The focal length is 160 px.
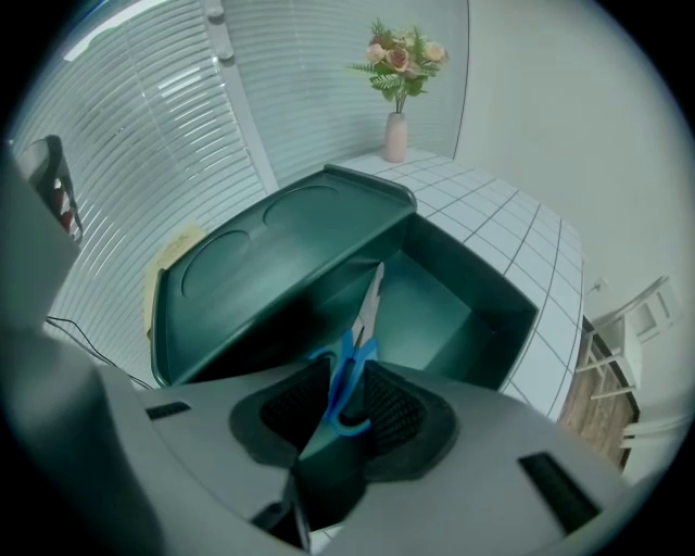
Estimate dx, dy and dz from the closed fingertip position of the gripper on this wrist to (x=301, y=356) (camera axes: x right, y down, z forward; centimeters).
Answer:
(-3.5, 1.5, 2.6)

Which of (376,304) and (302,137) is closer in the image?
(376,304)

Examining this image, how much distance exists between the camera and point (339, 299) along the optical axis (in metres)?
0.15

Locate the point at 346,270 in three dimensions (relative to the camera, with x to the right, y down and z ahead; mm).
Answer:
(-2, -7, 134)

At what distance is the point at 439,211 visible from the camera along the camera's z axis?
0.24 m

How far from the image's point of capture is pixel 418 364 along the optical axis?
0.396 ft

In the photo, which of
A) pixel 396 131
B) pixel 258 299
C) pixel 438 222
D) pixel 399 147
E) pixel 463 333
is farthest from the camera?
pixel 399 147

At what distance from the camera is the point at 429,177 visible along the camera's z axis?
314 millimetres

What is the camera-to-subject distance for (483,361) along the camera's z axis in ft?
0.34

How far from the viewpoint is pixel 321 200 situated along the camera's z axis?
0.519ft

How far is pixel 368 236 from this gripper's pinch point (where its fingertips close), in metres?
0.09

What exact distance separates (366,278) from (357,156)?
47.9 cm

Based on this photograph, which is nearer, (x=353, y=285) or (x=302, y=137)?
(x=353, y=285)

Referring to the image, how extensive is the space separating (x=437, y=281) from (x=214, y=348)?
19.6cm

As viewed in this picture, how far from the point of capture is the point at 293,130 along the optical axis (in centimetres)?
31.4

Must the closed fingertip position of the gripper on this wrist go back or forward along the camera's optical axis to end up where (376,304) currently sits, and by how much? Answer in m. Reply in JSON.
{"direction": "forward", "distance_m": 0.042}

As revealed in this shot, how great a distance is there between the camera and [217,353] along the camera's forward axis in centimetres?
8.0

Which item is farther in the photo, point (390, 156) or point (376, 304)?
point (390, 156)

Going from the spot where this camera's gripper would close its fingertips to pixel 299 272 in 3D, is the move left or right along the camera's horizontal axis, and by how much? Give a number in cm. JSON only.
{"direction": "left", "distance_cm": 2.7}

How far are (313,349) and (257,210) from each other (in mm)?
160

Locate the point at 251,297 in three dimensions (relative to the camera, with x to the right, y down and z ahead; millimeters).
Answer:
(-66, 12, 100)

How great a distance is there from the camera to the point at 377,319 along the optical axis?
146 mm

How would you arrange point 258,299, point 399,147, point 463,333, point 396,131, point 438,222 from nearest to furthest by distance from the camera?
point 258,299 < point 463,333 < point 438,222 < point 396,131 < point 399,147

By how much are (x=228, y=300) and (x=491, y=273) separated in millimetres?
195

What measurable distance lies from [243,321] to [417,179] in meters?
0.39

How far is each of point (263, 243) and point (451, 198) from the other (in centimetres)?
31.7

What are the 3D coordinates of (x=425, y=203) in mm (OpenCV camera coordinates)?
(129, -131, 254)
